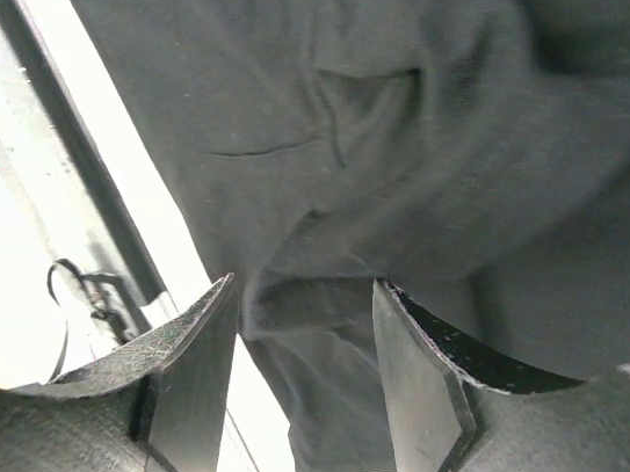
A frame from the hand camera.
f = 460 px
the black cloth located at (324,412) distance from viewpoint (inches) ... 10.1
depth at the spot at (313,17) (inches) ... 5.7
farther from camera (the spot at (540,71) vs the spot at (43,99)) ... spot at (43,99)
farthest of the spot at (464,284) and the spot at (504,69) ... spot at (464,284)
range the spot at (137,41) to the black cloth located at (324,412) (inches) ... 8.3
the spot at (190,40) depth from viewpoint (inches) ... 7.0
